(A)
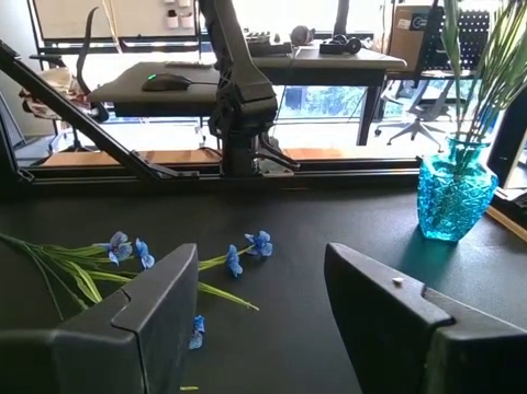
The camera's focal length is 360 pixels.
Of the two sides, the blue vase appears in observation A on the right.
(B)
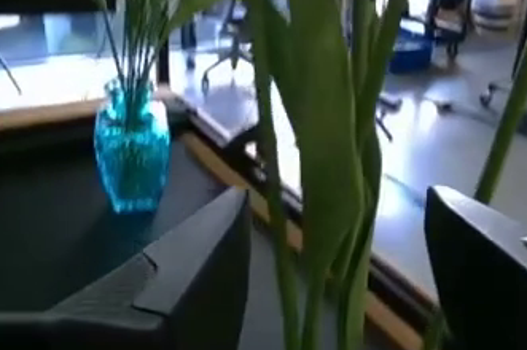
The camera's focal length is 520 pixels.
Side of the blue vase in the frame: left.
